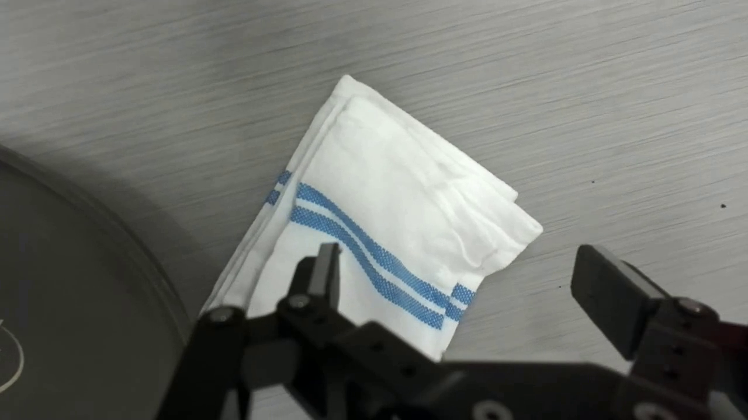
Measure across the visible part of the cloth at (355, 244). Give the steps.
Physical size ≈ 14.6 cm
Edges: (274, 189), (460, 316)
Size in pixels = sqrt((460 - 274)^2 + (316 - 189)^2) = 225 px
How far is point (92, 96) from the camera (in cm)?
24.3
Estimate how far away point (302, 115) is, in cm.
25.5
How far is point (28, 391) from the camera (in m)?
0.287
